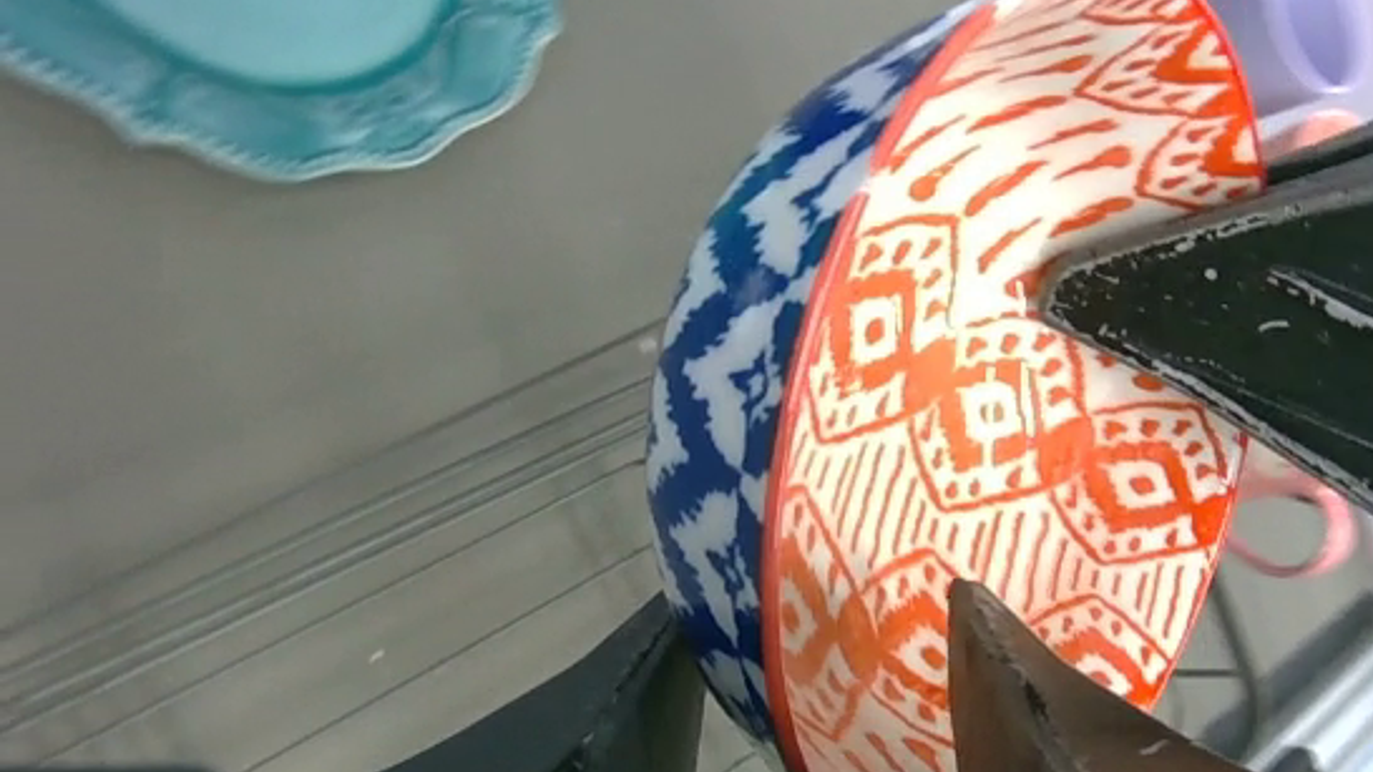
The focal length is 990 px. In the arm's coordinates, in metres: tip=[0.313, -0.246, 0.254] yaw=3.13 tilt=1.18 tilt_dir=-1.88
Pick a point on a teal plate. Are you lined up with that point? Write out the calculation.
Teal plate: pixel (282, 26)
Where the gripper would land, going straight down: (823, 605)
Error right in the image ~ -0.073 m
Error up in the image ~ 0.206 m
Image right, in the arm's axes = (cos(yaw), sin(yaw)) = (cos(3.13), sin(3.13)) = (-1.000, 0.012)
Image up, in the arm's axes = (-sin(yaw), cos(yaw)) = (-0.012, -1.000)
Move = error right * image right + error up * image up = -0.073 * (-1.000, 0.012) + 0.206 * (-0.012, -1.000) = (0.071, -0.207) m
Target = tip + move = (0.313, -0.246) + (0.071, -0.207) = (0.384, -0.453) m
Distance to move = sqrt(0.071**2 + (-0.207)**2) = 0.219 m
Lined up (within 0.02 m)? 0.219 >= 0.02, so no
